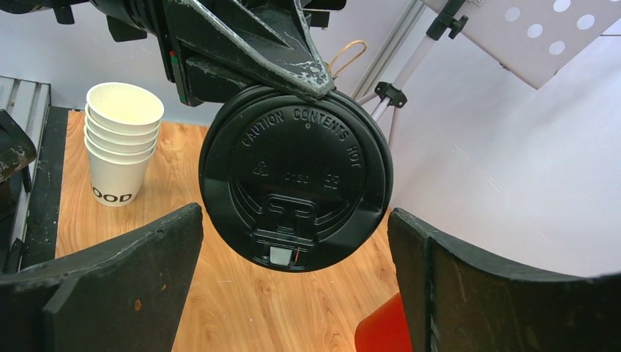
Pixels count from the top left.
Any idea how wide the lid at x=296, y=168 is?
Approximately 8.2 centimetres
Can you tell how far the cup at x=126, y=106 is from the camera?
Approximately 42.9 centimetres
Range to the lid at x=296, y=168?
Approximately 13.3 centimetres
